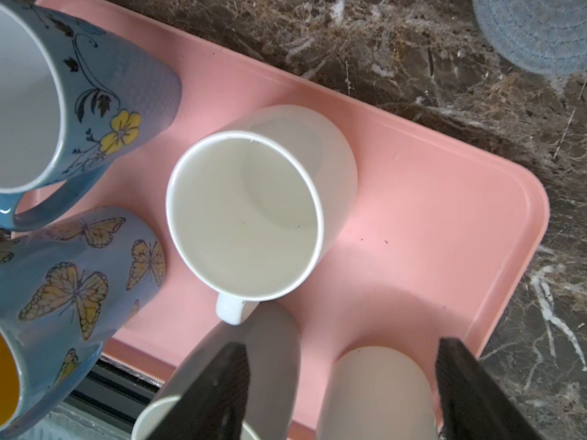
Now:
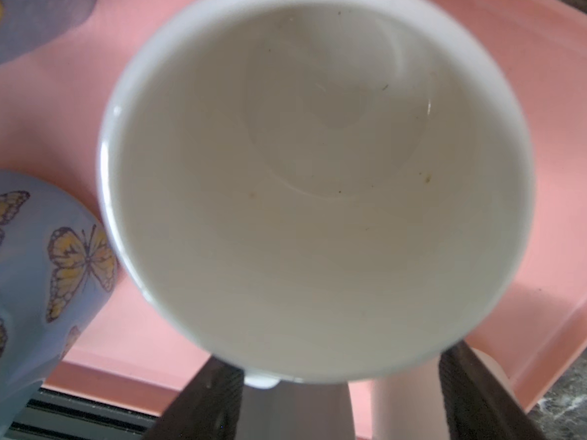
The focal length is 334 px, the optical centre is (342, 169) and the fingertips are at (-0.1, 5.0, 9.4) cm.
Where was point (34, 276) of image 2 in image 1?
[123, 263]
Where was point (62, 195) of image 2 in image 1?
[141, 223]
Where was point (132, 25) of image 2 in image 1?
[191, 130]
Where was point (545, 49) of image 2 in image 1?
[416, 143]
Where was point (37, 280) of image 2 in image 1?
[124, 265]
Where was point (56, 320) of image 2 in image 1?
[130, 290]
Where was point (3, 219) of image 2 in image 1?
[112, 230]
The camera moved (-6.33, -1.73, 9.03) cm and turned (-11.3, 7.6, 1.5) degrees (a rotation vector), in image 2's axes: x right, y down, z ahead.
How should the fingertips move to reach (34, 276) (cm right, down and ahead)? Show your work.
In image 1: (123, 263)
Lens distortion: small
Corrected for the turn = (123, 263) rotated by (11.3, -7.6, -1.5) degrees = (66, 207)
Parallax in y = 207 − 276 = -69 px
Pixels from centre = 207 − 169 = 38 px
Depth = (focal length × move down − pixels from centre × move ahead) / parallax = (334 × (-1.73) − 38 × 9.03) / (-69) = (-577.82 − 343.14) / (-69) = -920.96 / (-69) = 13.3 cm
Right of the camera ≈ -12.3 cm
Down from the camera ≈ 4.0 cm
Offset = (right, down, depth) − fingertips = (-12.3, 4.0, 13.3) − (-0.1, 5.0, 9.4) = (-12.2, -1.0, 3.9) cm
If I closed now, would that point be between the fingertips? no
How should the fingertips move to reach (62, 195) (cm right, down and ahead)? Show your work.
In image 1: (141, 223)
Lens distortion: small, but non-square pixels can throw off triangulation
Depth ≈ 15.1 cm
Right of the camera = (x − centre x) × depth / focal length = (62 − 342) × 15.1 / 334 = -12.7 cm
Down from the camera = (y − centre y) × depth / focal length = (195 − 169) × 15.1 / 334 = 1.2 cm
Offset = (right, down, depth) − fingertips = (-12.7, 1.2, 15.1) − (-0.1, 5.0, 9.4) = (-12.6, -3.8, 5.7) cm
If I closed now, would that point be between the fingertips? no
